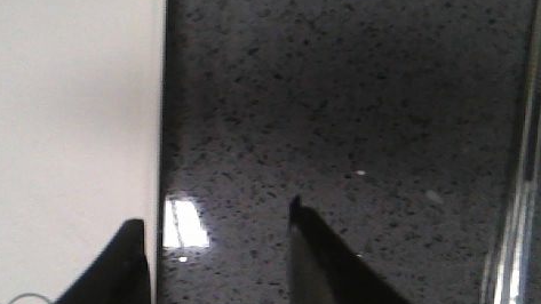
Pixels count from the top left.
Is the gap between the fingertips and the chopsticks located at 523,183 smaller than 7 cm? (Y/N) N
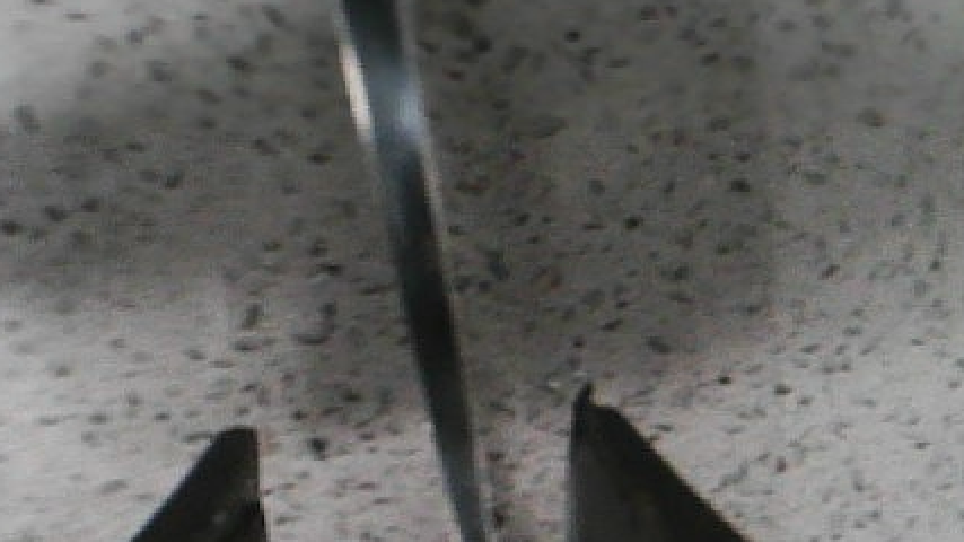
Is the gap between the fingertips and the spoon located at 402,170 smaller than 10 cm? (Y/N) Y
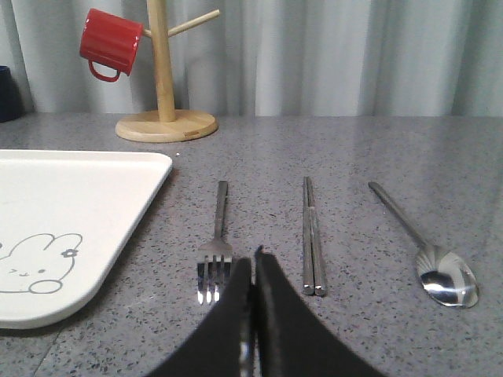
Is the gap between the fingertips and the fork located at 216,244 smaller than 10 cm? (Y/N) N
